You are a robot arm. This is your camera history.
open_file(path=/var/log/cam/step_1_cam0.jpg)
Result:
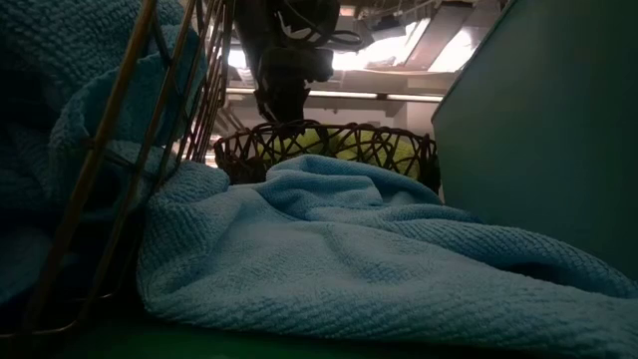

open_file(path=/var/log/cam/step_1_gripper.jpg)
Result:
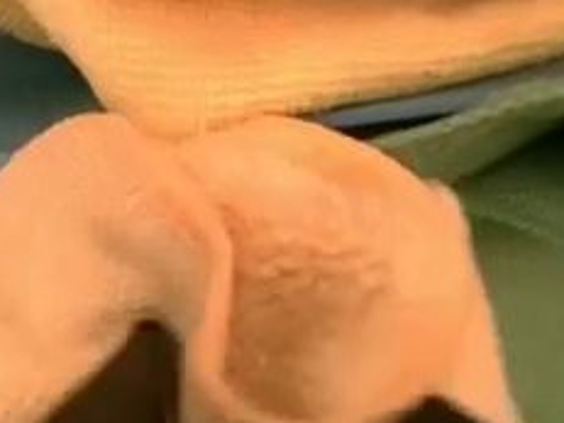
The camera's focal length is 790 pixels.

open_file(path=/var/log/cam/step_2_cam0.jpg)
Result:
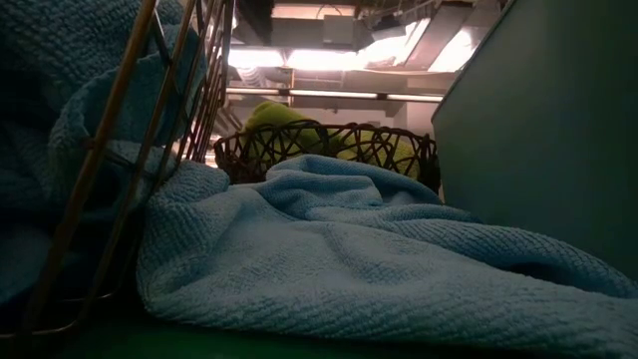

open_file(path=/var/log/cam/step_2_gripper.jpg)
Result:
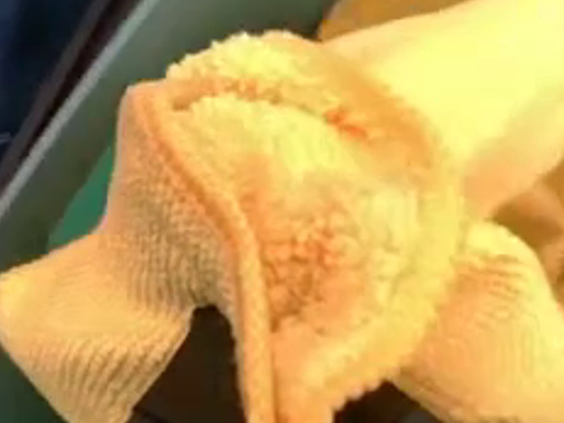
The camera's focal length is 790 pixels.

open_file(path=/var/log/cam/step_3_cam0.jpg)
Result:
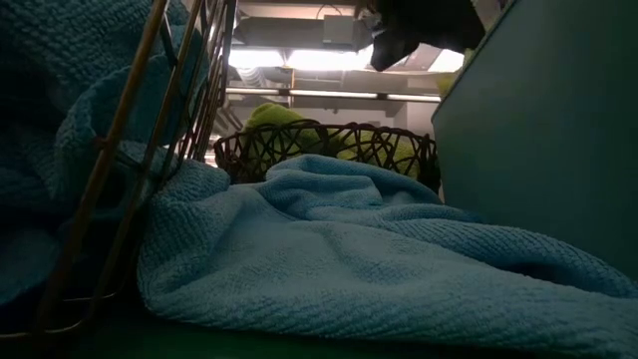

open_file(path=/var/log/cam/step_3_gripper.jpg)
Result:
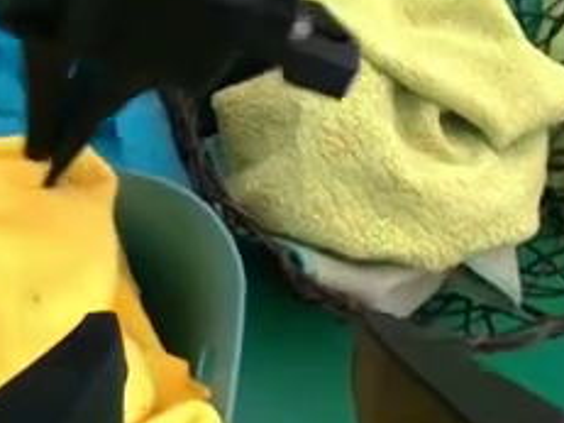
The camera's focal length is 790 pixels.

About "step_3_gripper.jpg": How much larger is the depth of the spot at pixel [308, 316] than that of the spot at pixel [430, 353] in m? 0.398
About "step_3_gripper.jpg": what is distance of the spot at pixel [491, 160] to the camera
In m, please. 0.427
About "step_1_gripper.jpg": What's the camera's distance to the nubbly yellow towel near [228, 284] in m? 0.087
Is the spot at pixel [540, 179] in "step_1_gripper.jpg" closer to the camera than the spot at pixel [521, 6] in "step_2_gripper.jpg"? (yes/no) Yes
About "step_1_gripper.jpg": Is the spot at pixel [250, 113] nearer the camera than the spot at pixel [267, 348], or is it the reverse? spot at pixel [267, 348]
